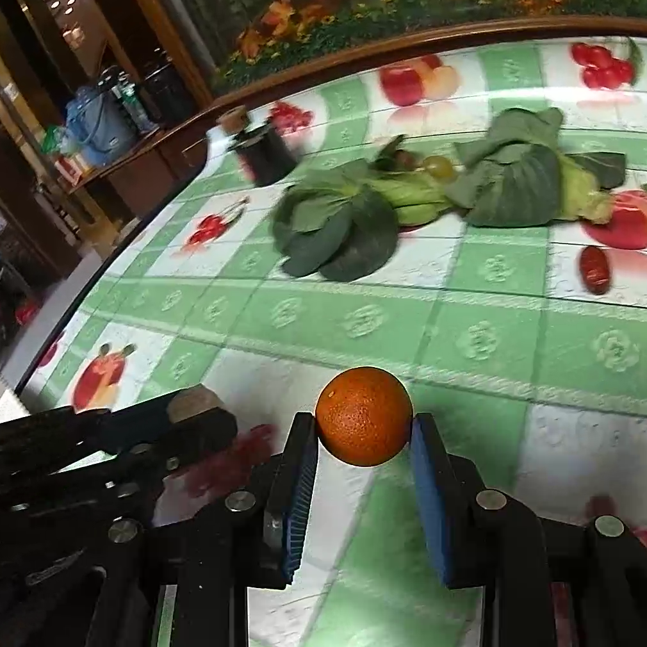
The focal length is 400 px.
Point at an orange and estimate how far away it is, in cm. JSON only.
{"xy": [364, 416], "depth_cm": 11.1}
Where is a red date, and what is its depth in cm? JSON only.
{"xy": [595, 268], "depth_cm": 17.5}
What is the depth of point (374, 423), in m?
0.111
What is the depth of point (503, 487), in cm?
14.2
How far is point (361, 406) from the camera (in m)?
0.112
